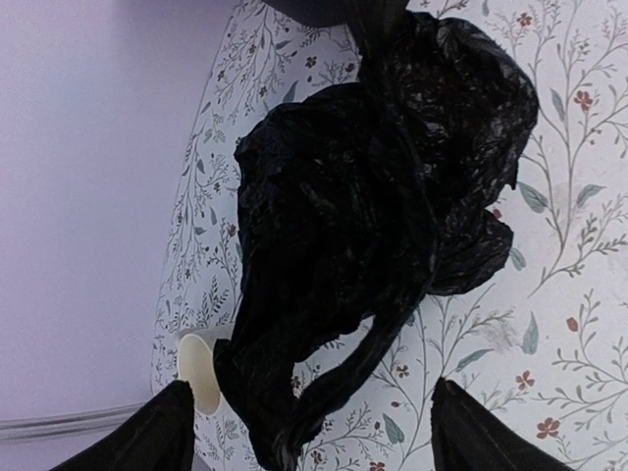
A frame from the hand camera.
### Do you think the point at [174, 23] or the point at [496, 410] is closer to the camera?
The point at [496, 410]

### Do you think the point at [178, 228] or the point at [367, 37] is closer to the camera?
The point at [367, 37]

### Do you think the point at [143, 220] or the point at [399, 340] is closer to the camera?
The point at [399, 340]

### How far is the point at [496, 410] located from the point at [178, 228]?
496 millimeters

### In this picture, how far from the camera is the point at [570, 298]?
183 millimeters

